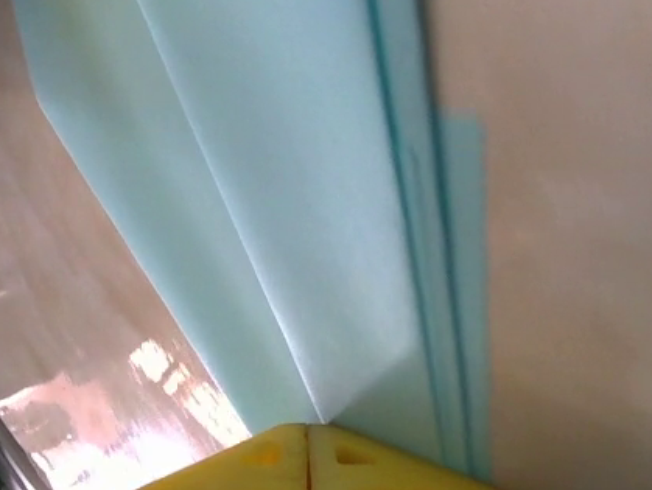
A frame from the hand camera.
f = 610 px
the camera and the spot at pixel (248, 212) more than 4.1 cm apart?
yes
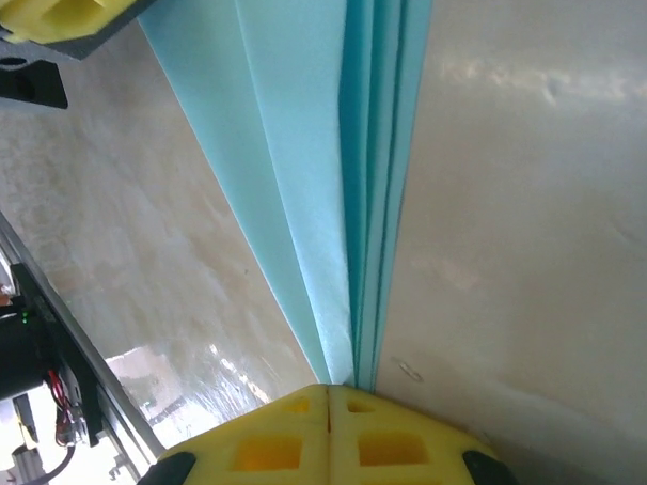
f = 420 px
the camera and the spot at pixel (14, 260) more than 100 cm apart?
no
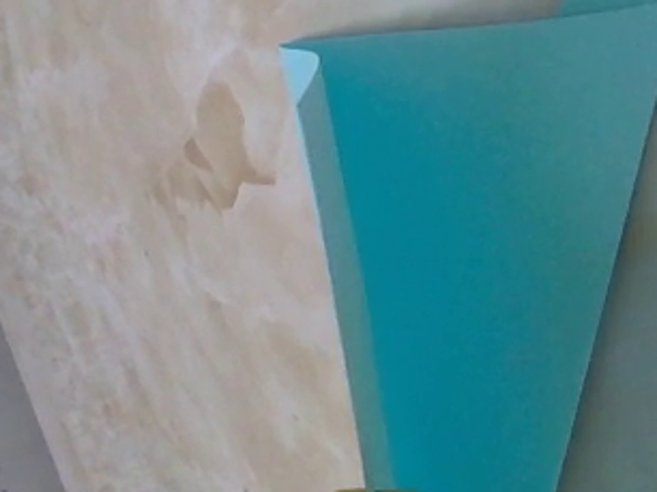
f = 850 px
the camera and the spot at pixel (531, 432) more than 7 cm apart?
yes
